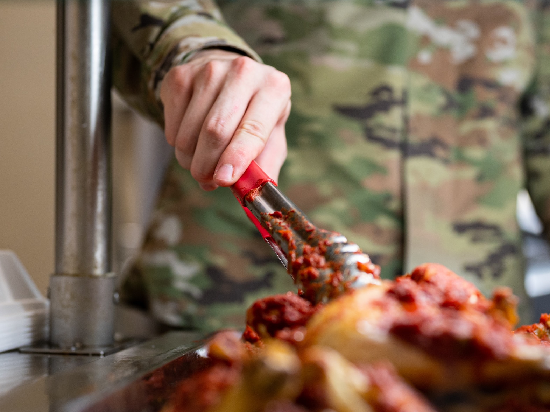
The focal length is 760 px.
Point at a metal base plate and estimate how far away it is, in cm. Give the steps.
Position in the image: (79, 349)
Opposite edges: (20, 351), (138, 341)
Size in the image = √((138 - 20)² + (351 - 341)²) = 118 px
Actual size ≈ 8.3 cm
Depth = focal length × actual size / size in the image = 760 × 8.3 / 118 = 53.5 cm
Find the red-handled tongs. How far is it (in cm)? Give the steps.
Position in the image: (302, 241)
Opposite edges: (236, 181), (357, 287)
Size in the image = √((357 - 236)² + (287 - 181)²) = 161 px
Actual size ≈ 9.7 cm
Depth = focal length × actual size / size in the image = 760 × 9.7 / 161 = 45.8 cm
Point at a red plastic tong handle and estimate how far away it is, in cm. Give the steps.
Position in the image: (248, 186)
Opposite edges: (250, 162), (263, 238)
Size in the image = √((263 - 250)² + (238 - 162)²) = 77 px
Actual size ≈ 5.2 cm
Depth = focal length × actual size / size in the image = 760 × 5.2 / 77 = 51.3 cm
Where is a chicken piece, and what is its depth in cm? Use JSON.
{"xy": [451, 348], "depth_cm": 34.6}
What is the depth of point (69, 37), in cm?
55.6
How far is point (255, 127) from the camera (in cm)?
52.1
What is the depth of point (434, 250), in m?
0.807
